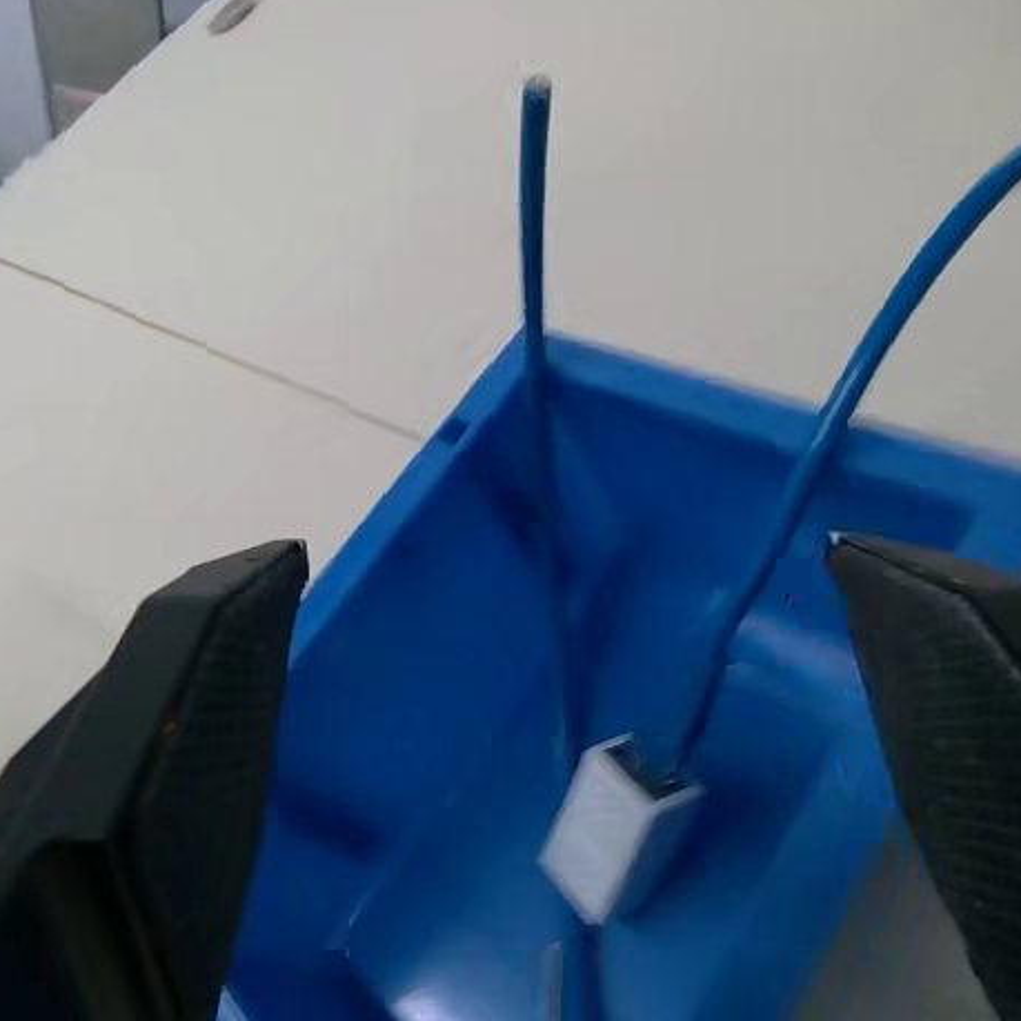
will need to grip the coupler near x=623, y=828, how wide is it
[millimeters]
Around 24 mm
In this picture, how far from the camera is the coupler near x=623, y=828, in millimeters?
Around 177 mm
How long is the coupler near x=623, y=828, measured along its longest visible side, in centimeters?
Around 3.5 cm
